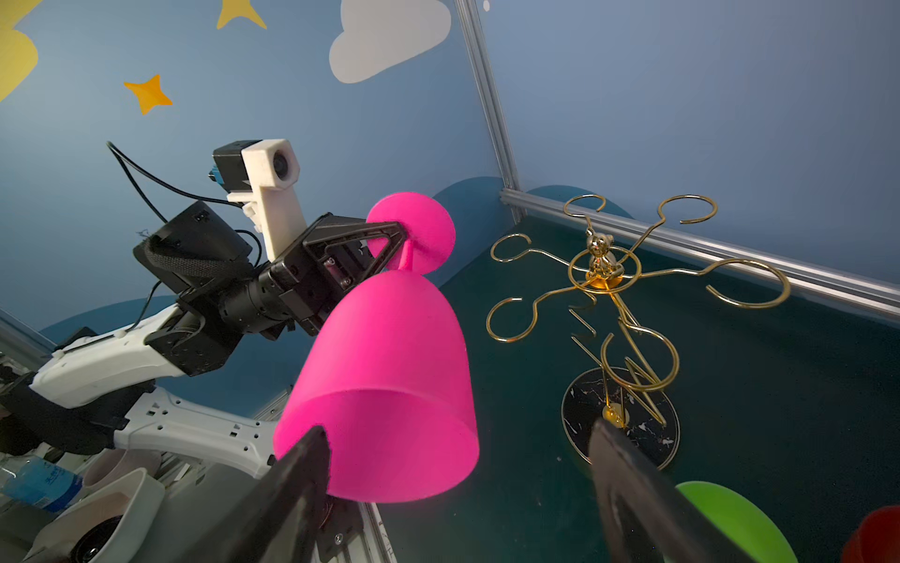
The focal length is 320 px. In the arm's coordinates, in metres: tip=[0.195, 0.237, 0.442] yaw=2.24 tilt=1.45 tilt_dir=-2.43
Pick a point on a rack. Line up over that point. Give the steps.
Rack: at (601, 265)
Going straight down, the gripper lands: below the picture
Gap right in the picture: about 0.113 m
Gap up in the picture: about 0.199 m
Picture right, in the arm's axes = (cos(yaw), sin(yaw)) = (cos(2.24), sin(2.24)) = (-0.620, 0.784)
Picture up, in the arm's axes = (-sin(yaw), cos(yaw)) = (-0.784, -0.620)
Move = gap right * picture right + gap up * picture up = 0.113 * (-0.620, 0.784) + 0.199 * (-0.784, -0.620) = (-0.226, -0.035) m
New position = tip + move = (0.195, 0.237) + (-0.226, -0.035) = (-0.031, 0.202) m
Length of the move = sqrt((-0.226)^2 + (-0.035)^2) = 0.229 m
Lined up to begin with (within 0.02 m)? 0.229 >= 0.02, so no
